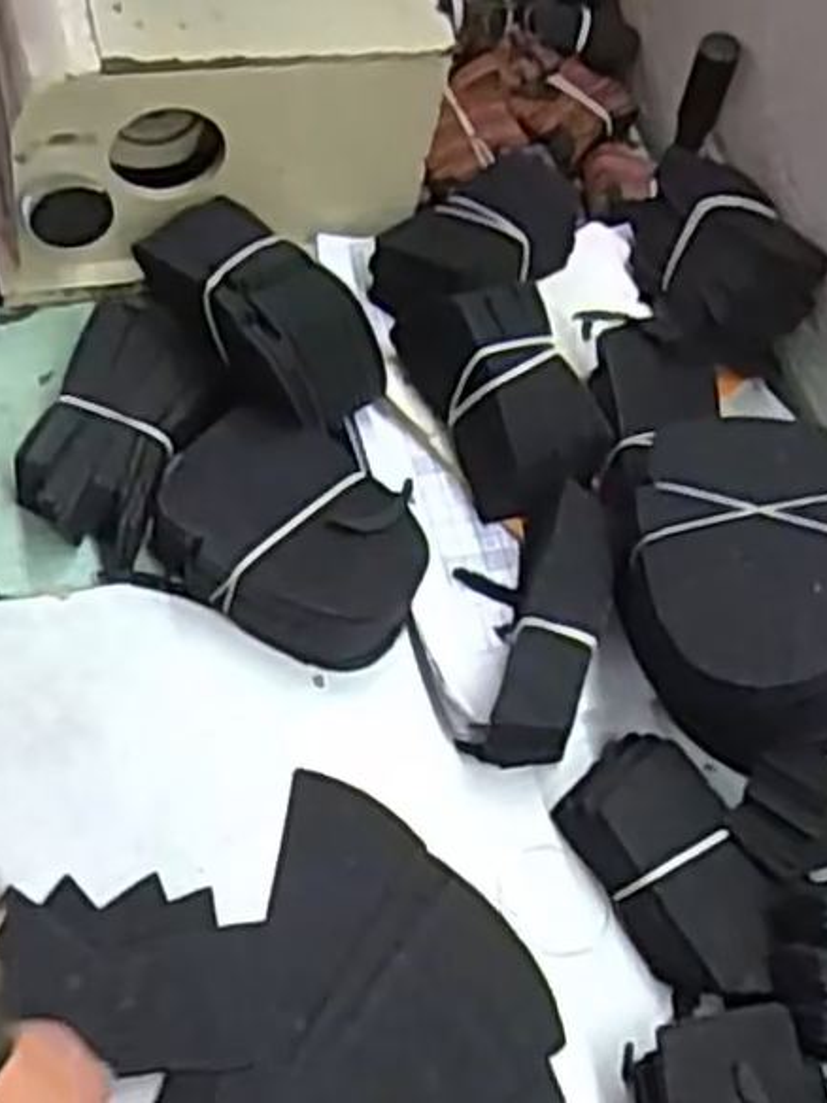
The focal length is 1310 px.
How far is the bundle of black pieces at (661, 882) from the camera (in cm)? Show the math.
Opposite edges: (602, 749), (764, 996)
Physical span ≈ 12.9 cm
Span in pixels = √((764 - 602)² + (996 - 749)²) = 295 px
Depth = focal length · physical span / span in pixels = 1310 · 12.9 / 295 = 57.3 cm
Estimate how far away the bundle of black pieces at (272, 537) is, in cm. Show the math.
Opposite edges: (168, 468), (407, 620)
Physical span ≈ 13.7 cm
Span in pixels = √((407 - 168)² + (620 - 468)²) = 283 px
Depth = focal length · physical span / span in pixels = 1310 · 13.7 / 283 = 63.4 cm
